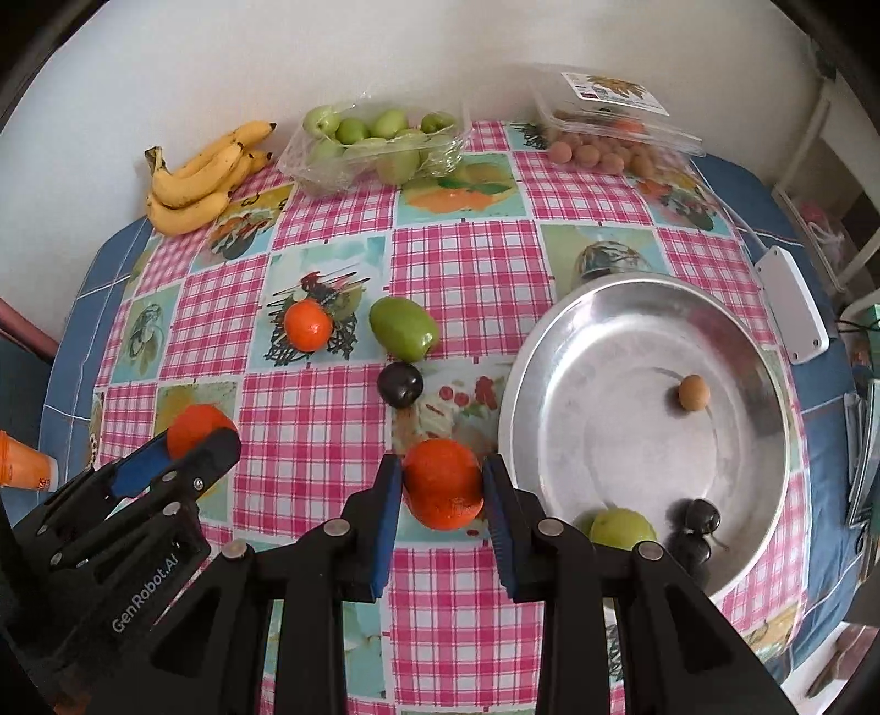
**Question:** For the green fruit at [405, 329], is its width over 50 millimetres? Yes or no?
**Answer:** No.

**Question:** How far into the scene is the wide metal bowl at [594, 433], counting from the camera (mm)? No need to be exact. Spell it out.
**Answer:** Two hundred six millimetres.

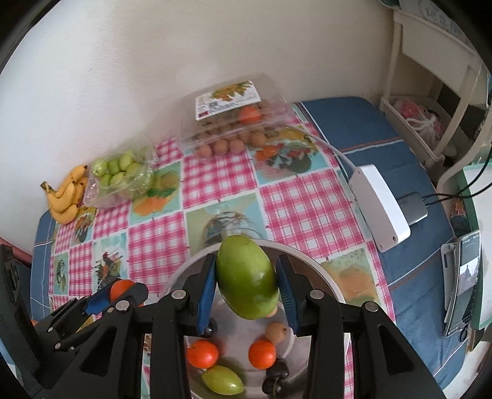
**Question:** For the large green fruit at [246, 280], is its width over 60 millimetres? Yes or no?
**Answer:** No.

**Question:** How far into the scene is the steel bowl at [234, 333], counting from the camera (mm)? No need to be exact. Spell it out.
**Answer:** Two hundred seven millimetres.

